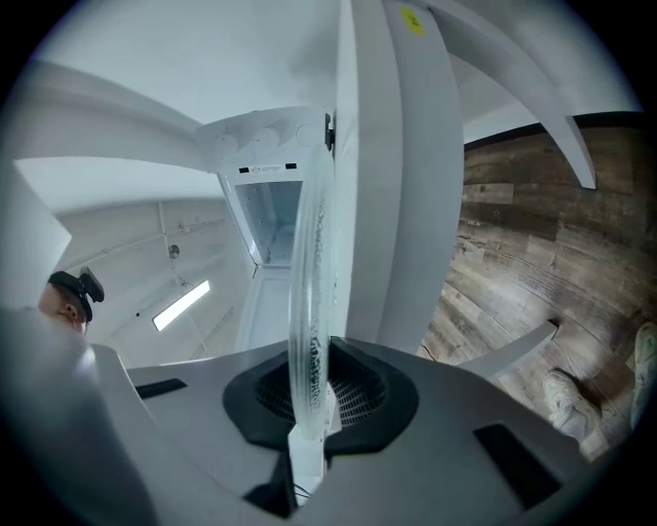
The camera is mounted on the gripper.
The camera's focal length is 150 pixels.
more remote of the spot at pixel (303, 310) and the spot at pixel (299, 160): spot at pixel (299, 160)
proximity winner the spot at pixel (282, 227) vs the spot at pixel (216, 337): spot at pixel (282, 227)
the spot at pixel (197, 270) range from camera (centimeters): 256
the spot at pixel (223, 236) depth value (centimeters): 323
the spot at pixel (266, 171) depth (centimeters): 28
